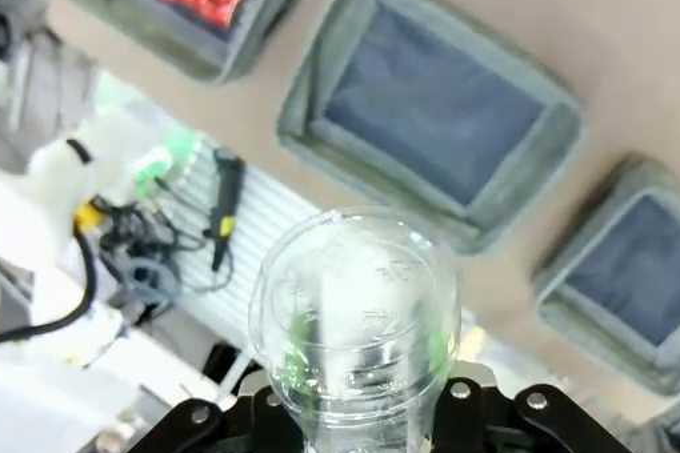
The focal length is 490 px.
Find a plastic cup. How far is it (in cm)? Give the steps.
Position in the image: (354, 324)
Endpoints: (251, 320), (447, 376)
Size in the image = sqrt((447 - 251)^2 + (376 - 320)^2) = 204 px
True size: about 4.6 cm
Depth = focal length * true size / size in the image = 490 * 4.6 / 204 = 11.0 cm
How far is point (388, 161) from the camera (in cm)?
59.2
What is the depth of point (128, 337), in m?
1.003
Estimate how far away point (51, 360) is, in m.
1.002
